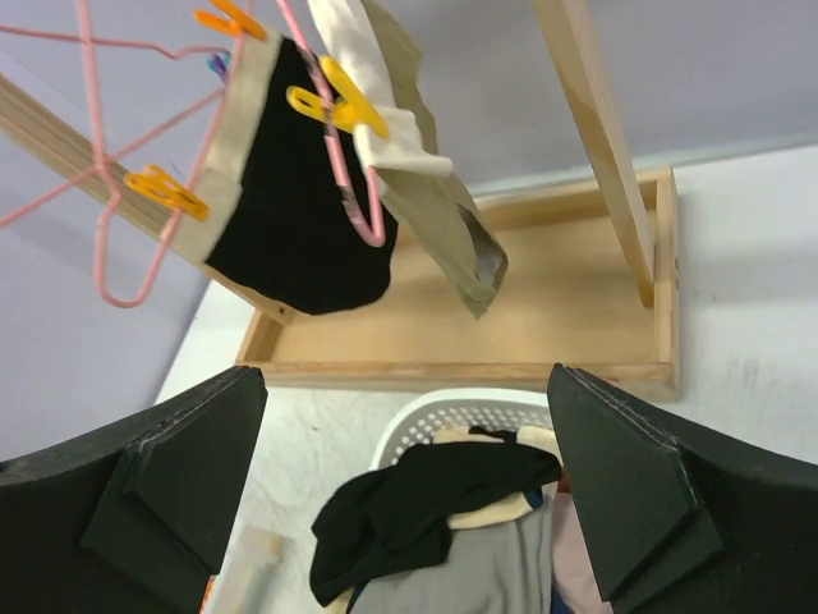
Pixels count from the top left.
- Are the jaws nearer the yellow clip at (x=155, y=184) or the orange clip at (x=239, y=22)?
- the yellow clip
